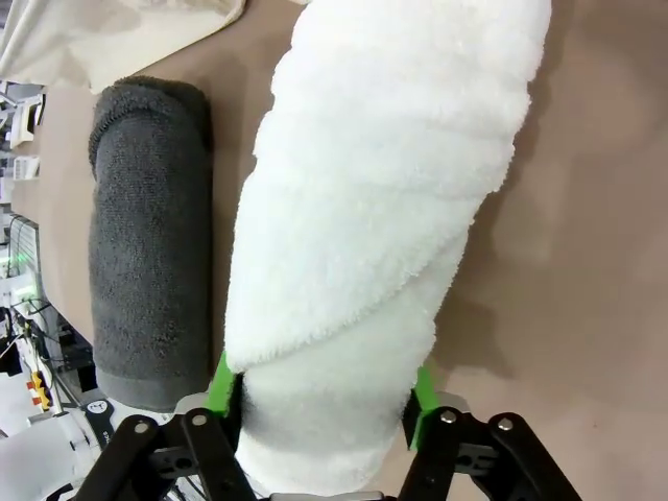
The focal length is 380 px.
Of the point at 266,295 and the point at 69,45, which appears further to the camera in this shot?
the point at 69,45

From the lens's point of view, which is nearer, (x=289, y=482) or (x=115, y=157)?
(x=289, y=482)

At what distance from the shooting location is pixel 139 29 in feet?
0.723

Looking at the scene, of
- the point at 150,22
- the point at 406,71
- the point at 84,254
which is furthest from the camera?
the point at 84,254

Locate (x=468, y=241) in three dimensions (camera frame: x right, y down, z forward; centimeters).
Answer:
(5.6, -0.7, 15.2)

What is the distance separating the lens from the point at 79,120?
380mm

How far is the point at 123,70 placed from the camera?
0.292m

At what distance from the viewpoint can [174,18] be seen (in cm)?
21.1

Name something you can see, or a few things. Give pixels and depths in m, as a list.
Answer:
- white towel (376, 209): 0.092 m

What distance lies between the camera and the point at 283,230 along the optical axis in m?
0.095

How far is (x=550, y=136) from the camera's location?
4.95 inches

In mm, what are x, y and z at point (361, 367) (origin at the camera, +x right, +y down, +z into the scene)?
(8, 31, 105)

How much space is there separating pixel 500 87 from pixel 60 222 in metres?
0.600

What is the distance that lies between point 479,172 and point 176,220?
0.167 m

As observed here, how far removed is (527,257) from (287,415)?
109 mm

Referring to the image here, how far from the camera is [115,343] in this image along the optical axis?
0.208 metres

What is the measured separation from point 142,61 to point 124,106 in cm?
14.8

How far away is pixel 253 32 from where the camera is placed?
20.1 cm
